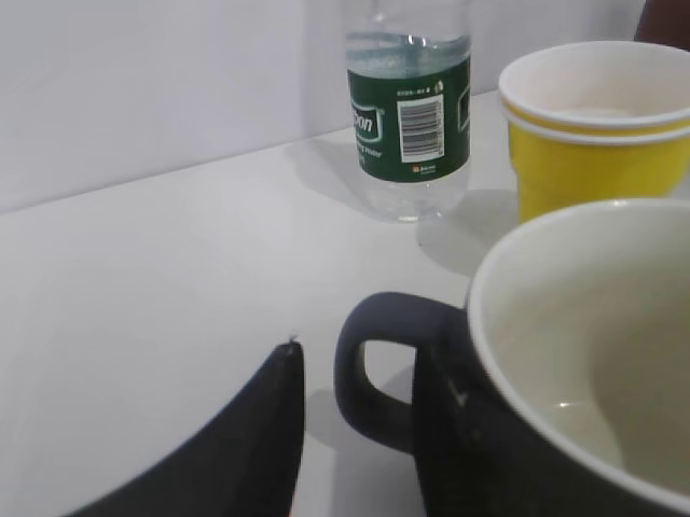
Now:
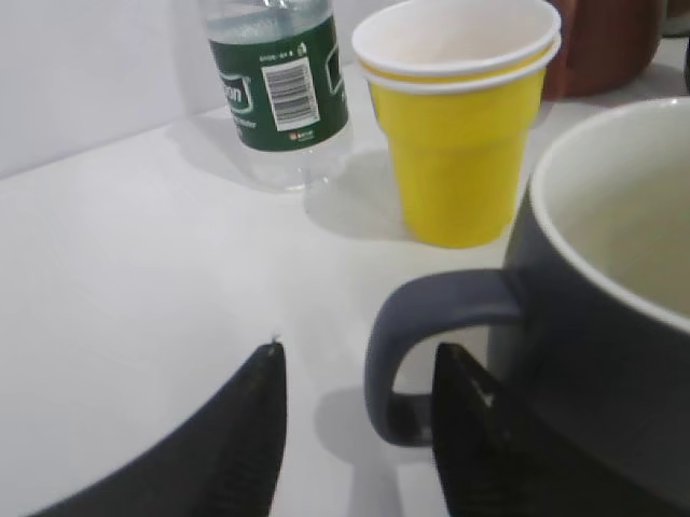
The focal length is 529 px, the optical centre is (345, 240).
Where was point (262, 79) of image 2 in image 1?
[396, 112]
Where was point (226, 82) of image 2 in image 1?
[359, 112]
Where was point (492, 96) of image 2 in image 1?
[646, 151]
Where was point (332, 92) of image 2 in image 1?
[459, 129]
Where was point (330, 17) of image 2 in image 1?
[467, 58]
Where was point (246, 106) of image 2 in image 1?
[375, 136]
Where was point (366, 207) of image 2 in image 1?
[479, 246]
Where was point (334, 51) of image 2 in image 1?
[466, 91]
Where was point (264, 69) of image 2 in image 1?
[400, 103]
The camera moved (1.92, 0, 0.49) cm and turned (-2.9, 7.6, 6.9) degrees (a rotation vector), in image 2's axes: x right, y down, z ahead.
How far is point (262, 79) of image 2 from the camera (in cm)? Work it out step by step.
Match in image 1: (396, 112)
Lens distortion: small
Without the rotation = (396, 112) rotated by (2.9, -7.6, -6.9) degrees = (308, 83)
Shift in x = 308 - 262 = 46 px
Pixels from centre = 308 - 345 = -37 px
Depth = (focal length * move right - pixels from centre * move ahead) / shift = (529 * 1.92 - (-37) * 0.49) / 46 = (1015.68 - (-18.13)) / 46 = 1033.81 / 46 = 22.5 cm
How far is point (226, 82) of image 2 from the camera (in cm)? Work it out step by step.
Match in image 1: (359, 112)
Lens distortion: small
Without the rotation = (359, 112) rotated by (2.9, -7.6, -6.9) degrees = (271, 86)
Shift in x = 271 - 226 = 45 px
Pixels from centre = 271 - 345 = -74 px
Depth = (focal length * move right - pixels from centre * move ahead) / shift = (529 * 1.92 - (-74) * 0.49) / 45 = (1015.68 - (-36.26)) / 45 = 1051.94 / 45 = 23.4 cm
